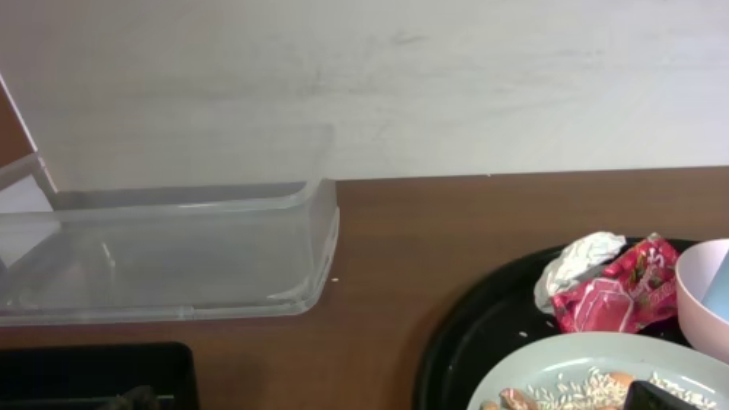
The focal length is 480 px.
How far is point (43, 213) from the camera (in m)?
0.348
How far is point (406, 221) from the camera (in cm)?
51.9
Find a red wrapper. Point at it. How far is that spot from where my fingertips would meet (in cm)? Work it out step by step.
Where the fingertips would meet: pixel (391, 409), depth ≈ 9.5 cm
Red wrapper: pixel (626, 298), depth ≈ 35.3 cm
Ahead = object depth − fingertip depth = 35.3 − 9.5 = 25.8 cm
Right of the fingertips ≈ 17.3 cm
Down from the fingertips ≈ 0.9 cm
Distance = √(ahead² + right² + down²) = √(25.8² + 17.3² + 0.9²) = 31.1 cm
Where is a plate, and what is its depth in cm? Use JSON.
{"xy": [562, 356], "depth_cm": 31.1}
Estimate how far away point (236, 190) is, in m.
0.586
